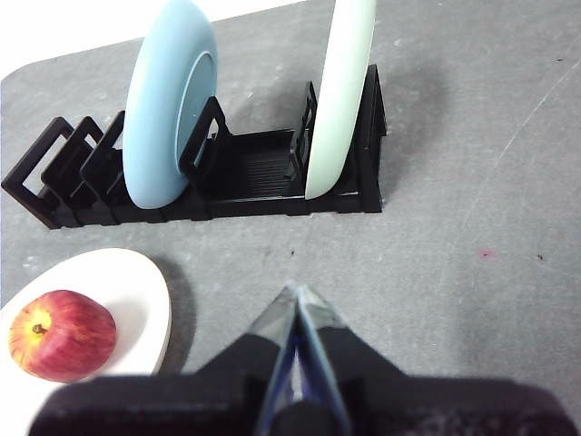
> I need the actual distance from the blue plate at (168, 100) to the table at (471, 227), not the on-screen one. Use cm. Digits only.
26.9
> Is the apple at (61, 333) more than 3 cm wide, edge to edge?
yes
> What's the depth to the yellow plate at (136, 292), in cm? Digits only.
39.2
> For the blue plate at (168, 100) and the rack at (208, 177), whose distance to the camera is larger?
rack
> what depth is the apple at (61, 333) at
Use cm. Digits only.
31.4
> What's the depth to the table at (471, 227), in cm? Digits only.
34.4
